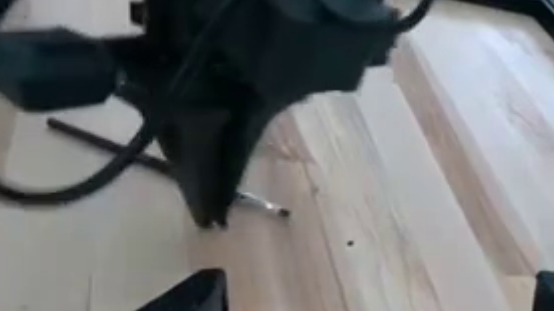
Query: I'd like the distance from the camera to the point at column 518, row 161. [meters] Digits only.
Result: 0.467
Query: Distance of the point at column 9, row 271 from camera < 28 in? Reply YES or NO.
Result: YES
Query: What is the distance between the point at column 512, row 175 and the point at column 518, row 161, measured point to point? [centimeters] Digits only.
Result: 2.2
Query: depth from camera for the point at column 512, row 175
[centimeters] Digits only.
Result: 45.0
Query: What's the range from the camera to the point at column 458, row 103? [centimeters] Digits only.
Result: 51.0
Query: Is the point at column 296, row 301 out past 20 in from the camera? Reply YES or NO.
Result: NO
